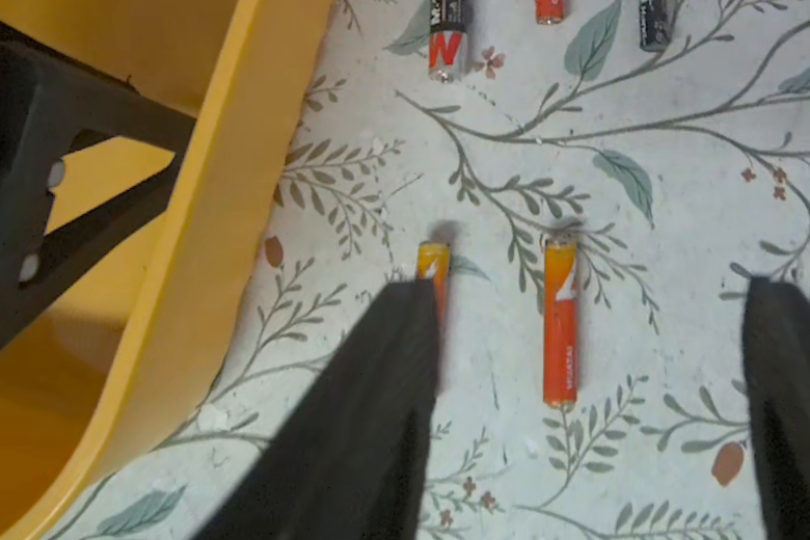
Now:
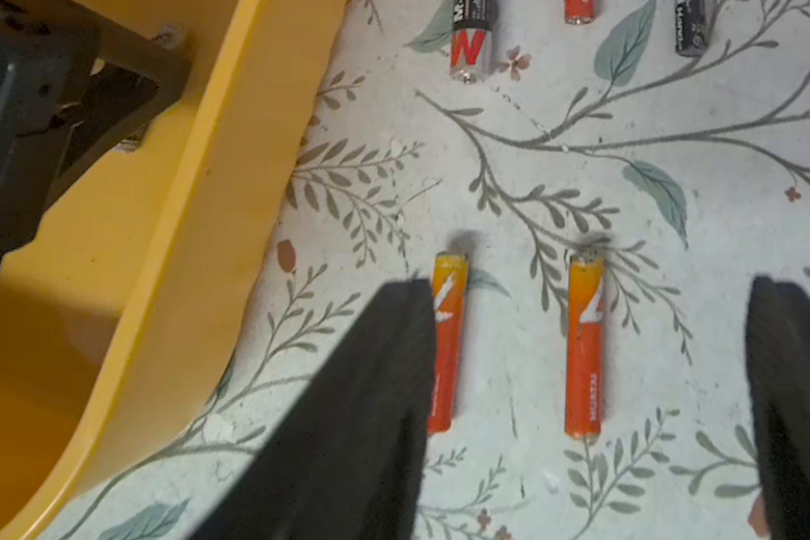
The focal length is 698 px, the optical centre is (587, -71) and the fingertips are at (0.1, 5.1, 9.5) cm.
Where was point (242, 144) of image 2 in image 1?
[239, 150]
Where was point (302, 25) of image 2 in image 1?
[292, 32]
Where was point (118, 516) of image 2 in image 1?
[117, 505]
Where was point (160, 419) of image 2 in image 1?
[160, 414]
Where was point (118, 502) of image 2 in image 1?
[117, 492]
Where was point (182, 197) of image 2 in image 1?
[184, 206]
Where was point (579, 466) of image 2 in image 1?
[557, 432]
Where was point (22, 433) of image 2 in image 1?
[24, 436]
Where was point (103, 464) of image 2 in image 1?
[108, 462]
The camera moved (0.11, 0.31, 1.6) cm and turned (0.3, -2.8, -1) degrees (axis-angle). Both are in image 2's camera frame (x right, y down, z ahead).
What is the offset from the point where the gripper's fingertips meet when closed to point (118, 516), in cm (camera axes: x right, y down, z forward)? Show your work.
Match in image 1: (117, 505)
Lens distortion: small
With the camera's turn undone = (117, 505) rotated by (-0.3, 2.8, 1) degrees = (154, 485)
Shift in x = 154 - 118 = 36 px
Pixels from centre = 154 - 587 = -433 px
Depth = (focal length * move right - pixels from centre * move ahead) / shift = (698 * 0.11 - (-433) * 1.6) / 36 = (76.78 - (-692.8)) / 36 = 769.58 / 36 = 21.4 cm
Right of the camera ~ -14.4 cm
Down from the camera ~ 16.9 cm
From the fingertips = (right, down, depth) - fingertips = (-14.4, 16.9, 21.4) - (0.1, 5.1, 9.5) = (-14.5, 11.8, 11.9) cm
Would closing now pinch that exact spot? no
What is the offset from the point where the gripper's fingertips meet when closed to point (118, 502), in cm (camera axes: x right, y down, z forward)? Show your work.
Match in image 1: (117, 492)
Lens distortion: small
With the camera's turn undone = (117, 492) rotated by (-0.3, 2.8, 1) degrees = (154, 473)
Shift in x = 154 - 118 = 36 px
Pixels from centre = 154 - 587 = -433 px
Depth = (focal length * move right - pixels from centre * move ahead) / shift = (698 * 0.11 - (-433) * 1.6) / 36 = (76.78 - (-692.8)) / 36 = 769.58 / 36 = 21.4 cm
Right of the camera ~ -14.4 cm
Down from the camera ~ 16.4 cm
From the fingertips = (right, down, depth) - fingertips = (-14.4, 16.4, 21.4) - (0.1, 5.1, 9.5) = (-14.5, 11.3, 11.9) cm
Would closing now pinch that exact spot? no
